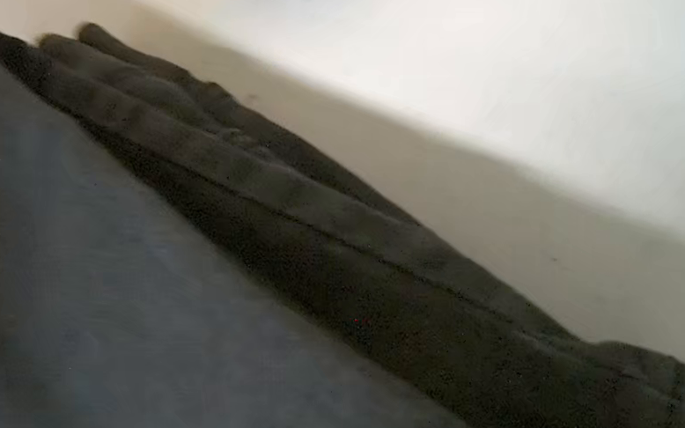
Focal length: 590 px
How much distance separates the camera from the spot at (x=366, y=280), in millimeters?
160 mm.
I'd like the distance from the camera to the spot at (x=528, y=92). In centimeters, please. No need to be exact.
19 cm.
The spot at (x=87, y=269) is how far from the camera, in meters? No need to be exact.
0.18 m.
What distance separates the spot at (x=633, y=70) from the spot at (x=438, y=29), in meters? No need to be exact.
0.06 m.
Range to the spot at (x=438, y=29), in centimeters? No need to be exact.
20 cm.
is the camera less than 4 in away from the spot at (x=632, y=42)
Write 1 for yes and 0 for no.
0
